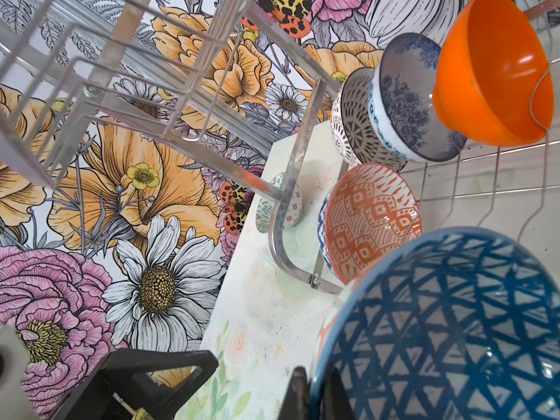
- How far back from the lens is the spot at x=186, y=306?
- Approximately 74.5 cm.
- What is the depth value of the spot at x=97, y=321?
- Around 65.5 cm.
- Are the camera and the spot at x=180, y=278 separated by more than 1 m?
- no
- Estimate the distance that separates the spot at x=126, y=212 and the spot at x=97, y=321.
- The distance is about 23.0 cm.
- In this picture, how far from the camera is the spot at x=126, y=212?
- 68.6 cm, roughly.
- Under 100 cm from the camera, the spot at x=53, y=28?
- yes
